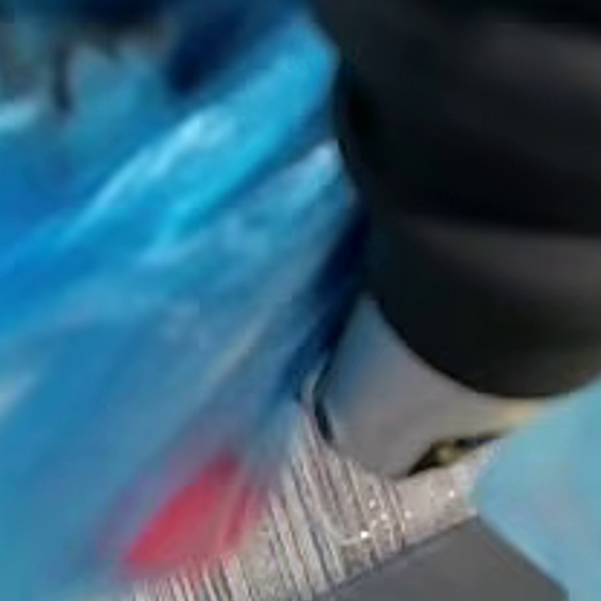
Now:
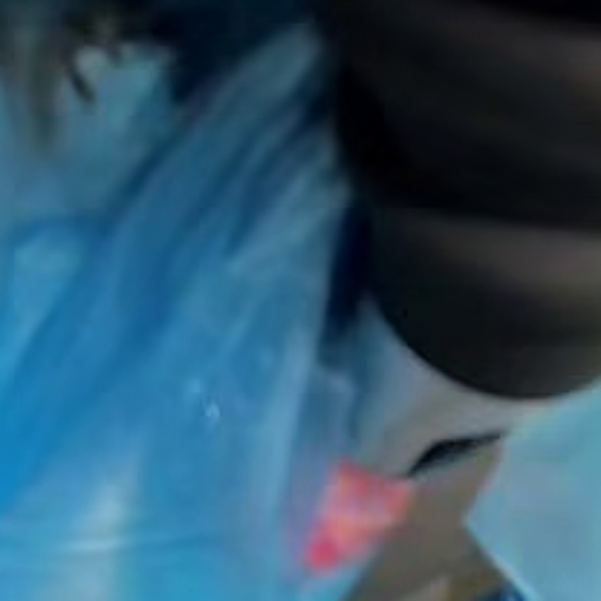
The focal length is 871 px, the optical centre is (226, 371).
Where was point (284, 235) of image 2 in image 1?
moved
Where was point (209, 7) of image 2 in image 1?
moved
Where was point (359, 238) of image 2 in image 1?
on the gripper
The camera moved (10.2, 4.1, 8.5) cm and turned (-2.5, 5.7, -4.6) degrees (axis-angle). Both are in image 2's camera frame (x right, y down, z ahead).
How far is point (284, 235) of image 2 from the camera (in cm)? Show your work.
Same point in image 1: it moved, so can't triangulate
Depth by eye ≈ 7.2 cm
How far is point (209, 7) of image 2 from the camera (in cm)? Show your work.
Same point in image 1: it moved, so can't triangulate
Depth by eye ≈ 6.9 cm
